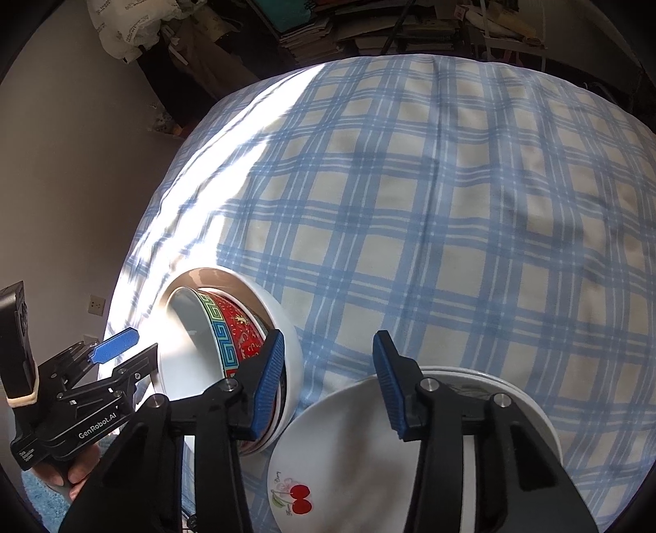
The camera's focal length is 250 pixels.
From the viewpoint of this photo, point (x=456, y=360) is 13.3 cm away.
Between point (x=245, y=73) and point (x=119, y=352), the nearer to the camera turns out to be point (x=119, y=352).
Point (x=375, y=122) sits 20.3 cm from the camera.
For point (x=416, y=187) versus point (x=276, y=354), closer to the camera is point (x=276, y=354).
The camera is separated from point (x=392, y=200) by 17.7 cm.
